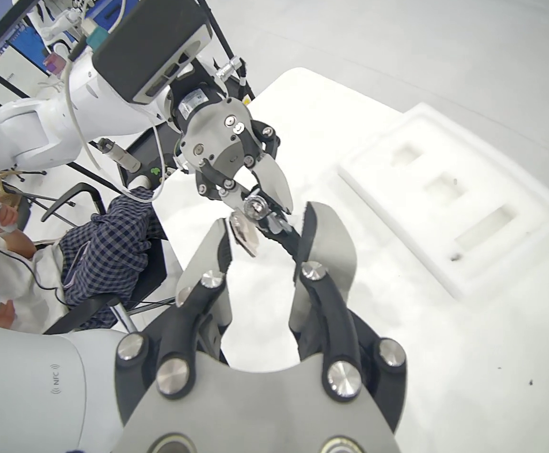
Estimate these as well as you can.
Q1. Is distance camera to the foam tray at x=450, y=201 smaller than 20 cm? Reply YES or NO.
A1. NO.

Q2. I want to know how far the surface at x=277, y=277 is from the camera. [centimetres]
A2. Roughly 45.0 cm.

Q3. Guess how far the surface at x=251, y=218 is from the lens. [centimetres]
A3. Depth: 16.6 cm.

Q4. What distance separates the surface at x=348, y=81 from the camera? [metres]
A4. About 1.334 m from the camera.

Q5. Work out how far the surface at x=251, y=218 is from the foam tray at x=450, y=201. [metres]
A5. Around 0.365 m.

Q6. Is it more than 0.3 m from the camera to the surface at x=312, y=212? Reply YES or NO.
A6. NO.

